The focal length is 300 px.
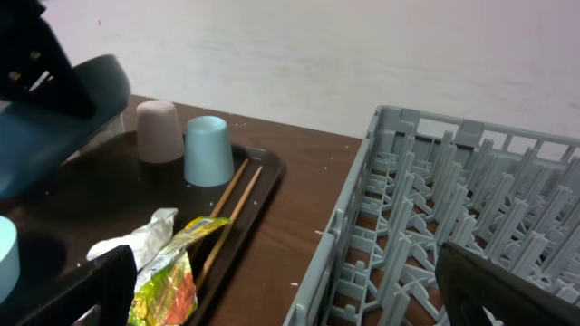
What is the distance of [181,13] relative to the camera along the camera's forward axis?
61.7 cm

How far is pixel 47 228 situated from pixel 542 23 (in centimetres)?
73.3

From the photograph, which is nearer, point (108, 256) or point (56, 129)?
point (108, 256)

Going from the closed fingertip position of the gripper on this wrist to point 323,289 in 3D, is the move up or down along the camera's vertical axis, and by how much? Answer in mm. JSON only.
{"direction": "down", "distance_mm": 52}

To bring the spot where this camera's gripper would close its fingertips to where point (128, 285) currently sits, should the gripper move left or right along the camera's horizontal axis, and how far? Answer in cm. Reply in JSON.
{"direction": "left", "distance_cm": 4.7}

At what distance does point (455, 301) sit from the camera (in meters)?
0.085

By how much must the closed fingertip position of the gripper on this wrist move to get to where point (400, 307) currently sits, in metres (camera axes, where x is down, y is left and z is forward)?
(0.060, -0.074, 0.095)

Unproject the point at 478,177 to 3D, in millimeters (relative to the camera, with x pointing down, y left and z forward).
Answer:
(24, -296, 453)

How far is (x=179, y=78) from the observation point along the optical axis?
691mm

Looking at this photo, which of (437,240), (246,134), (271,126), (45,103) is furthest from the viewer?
(271,126)

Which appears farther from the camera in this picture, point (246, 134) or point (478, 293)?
point (246, 134)

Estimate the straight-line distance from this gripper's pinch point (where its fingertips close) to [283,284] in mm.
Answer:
215

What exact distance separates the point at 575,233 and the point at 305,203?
28.9 centimetres

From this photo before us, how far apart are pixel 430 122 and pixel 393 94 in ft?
0.281

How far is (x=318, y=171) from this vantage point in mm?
485

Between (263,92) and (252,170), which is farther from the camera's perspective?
(263,92)

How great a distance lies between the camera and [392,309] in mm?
195

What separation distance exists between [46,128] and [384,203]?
0.382 m

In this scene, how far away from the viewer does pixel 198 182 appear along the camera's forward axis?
416mm

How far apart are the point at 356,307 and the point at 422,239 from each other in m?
0.120

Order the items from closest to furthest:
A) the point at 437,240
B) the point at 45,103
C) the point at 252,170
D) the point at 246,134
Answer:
the point at 45,103 → the point at 437,240 → the point at 252,170 → the point at 246,134

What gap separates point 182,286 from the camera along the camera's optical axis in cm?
24.7

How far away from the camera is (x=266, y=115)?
662mm

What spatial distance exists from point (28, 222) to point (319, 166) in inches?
15.55

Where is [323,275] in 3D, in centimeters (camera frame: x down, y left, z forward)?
(7.8, -2.5, 20.1)

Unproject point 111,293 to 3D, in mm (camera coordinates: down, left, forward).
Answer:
(35, 47, 78)

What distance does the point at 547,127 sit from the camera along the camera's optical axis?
50.1 cm
